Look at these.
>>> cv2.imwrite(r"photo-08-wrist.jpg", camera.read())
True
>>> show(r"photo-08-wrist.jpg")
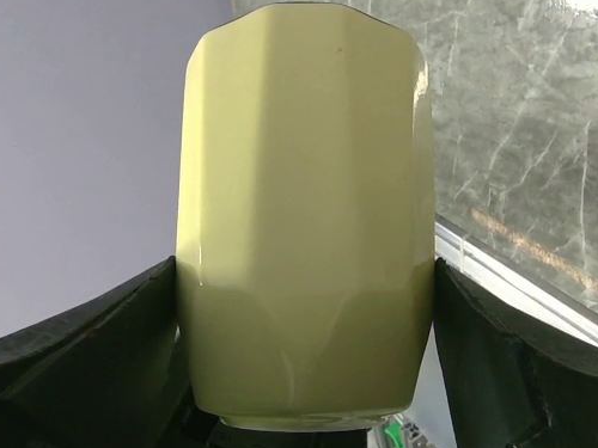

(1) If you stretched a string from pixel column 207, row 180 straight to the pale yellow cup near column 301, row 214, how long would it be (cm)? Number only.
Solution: 2.8
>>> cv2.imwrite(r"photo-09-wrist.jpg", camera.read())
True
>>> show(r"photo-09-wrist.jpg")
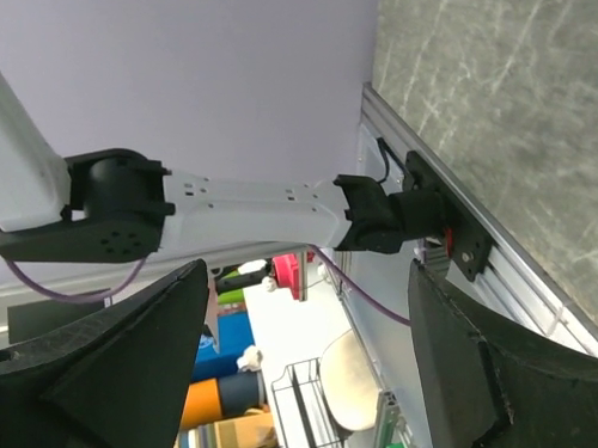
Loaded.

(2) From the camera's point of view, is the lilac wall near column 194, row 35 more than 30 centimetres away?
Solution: Yes.
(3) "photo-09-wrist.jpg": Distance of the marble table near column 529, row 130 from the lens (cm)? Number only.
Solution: 40.9
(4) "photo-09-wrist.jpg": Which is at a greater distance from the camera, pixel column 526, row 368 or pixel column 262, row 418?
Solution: pixel column 262, row 418
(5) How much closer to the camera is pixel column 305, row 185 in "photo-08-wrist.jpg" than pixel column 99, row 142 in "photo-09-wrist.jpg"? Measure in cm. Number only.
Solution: 60.9
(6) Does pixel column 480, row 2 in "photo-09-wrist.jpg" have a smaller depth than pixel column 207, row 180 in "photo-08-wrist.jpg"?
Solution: No.
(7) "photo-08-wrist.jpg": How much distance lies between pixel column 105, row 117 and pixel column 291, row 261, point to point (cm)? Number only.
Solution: 68.5
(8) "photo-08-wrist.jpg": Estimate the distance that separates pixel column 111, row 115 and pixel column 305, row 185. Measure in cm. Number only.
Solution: 67.9
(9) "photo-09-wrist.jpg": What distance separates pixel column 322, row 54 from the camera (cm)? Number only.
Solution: 72.3
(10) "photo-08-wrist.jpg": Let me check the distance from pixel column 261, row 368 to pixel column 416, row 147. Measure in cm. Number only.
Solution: 7.1
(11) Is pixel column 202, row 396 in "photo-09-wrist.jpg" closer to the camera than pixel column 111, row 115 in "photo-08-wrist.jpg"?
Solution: No.
